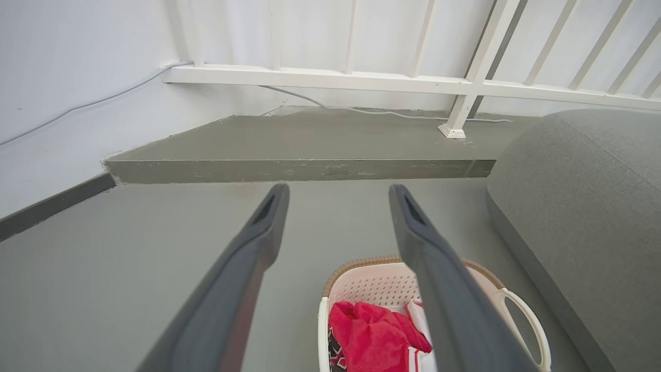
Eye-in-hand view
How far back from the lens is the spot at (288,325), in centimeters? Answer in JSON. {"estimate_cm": 44.0}
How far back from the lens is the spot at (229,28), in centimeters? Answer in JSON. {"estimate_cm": 68.8}
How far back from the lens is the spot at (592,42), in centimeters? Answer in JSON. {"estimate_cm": 80.2}
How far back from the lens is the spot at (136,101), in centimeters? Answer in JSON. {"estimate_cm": 59.8}
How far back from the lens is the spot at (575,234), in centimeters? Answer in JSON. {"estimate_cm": 39.4}
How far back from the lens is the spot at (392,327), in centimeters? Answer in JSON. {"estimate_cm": 36.6}
